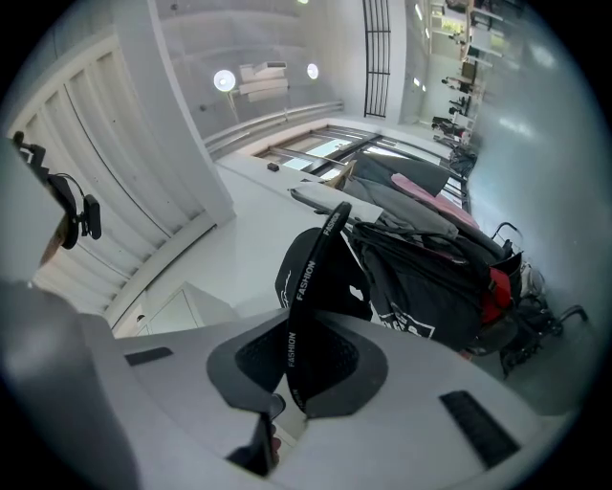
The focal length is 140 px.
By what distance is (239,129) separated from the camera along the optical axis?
2921 millimetres

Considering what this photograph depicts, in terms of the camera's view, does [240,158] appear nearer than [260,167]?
No

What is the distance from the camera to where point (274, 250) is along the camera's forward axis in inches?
46.28

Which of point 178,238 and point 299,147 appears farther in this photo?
point 299,147

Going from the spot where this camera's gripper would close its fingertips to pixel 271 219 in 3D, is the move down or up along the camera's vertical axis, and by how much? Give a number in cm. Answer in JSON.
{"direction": "up", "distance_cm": 25.4}

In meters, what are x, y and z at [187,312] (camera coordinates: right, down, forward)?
(-0.469, 0.301, 0.474)

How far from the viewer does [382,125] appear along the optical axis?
11.533 ft

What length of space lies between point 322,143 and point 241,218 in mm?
3543

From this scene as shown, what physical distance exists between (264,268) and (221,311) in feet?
1.486

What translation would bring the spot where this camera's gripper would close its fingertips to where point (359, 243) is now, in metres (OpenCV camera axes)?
(0.194, -0.042, 0.341)

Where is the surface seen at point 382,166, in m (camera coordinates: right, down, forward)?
(0.411, -0.372, 0.625)

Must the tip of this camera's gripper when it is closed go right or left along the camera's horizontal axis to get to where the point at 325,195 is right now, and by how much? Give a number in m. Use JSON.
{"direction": "right", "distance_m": 0.116}

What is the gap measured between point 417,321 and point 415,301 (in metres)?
0.046

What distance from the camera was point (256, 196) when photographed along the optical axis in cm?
167.0

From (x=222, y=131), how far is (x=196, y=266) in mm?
3314

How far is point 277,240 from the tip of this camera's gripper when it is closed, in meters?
1.144

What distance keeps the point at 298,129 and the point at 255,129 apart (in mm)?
1422

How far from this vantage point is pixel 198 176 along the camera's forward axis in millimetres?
1061

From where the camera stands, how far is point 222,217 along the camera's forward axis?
142.2 cm

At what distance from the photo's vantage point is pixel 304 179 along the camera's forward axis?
1.731 metres

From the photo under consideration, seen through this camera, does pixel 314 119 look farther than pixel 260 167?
Yes

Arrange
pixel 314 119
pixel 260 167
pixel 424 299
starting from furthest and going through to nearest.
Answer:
pixel 314 119, pixel 260 167, pixel 424 299

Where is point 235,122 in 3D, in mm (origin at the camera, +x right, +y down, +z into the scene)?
(-1758, -3183, 3067)

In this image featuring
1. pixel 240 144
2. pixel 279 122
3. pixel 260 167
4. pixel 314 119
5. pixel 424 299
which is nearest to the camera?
pixel 424 299

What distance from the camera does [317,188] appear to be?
25.95 inches

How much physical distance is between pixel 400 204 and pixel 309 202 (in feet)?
1.313

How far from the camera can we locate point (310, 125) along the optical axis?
4.106m
